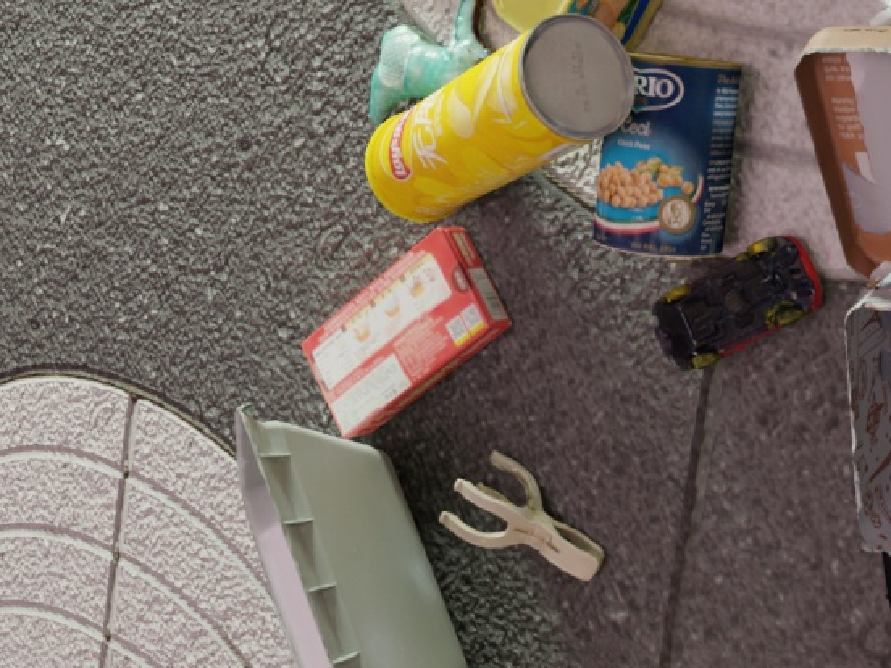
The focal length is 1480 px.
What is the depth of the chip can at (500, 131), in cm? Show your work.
Edge pixels: (367, 183), (627, 51)
Physical size across the view ≈ 16.7 cm
Apparent size = √((627 - 367)² + (183 - 51)²) = 292 px
Depth = focal length × physical size / apparent size = 1480 × 16.7 / 292 = 84.6 cm
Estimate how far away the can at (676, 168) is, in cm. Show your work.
Edge pixels: (679, 56), (655, 256)
Physical size across the view ≈ 11.3 cm
Apparent size = √((679 - 655)² + (256 - 56)²) = 201 px
Depth = focal length × physical size / apparent size = 1480 × 11.3 / 201 = 83.2 cm
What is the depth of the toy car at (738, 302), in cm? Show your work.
Edge pixels: (659, 341), (813, 263)
Physical size across the view ≈ 9.7 cm
Apparent size = √((813 - 659)² + (341 - 263)²) = 173 px
Depth = focal length × physical size / apparent size = 1480 × 9.7 / 173 = 83.0 cm
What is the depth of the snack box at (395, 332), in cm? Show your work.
Edge pixels: (321, 394), (486, 268)
Physical size across the view ≈ 13.6 cm
Apparent size = √((486 - 321)² + (394 - 268)²) = 208 px
Depth = focal length × physical size / apparent size = 1480 × 13.6 / 208 = 96.8 cm
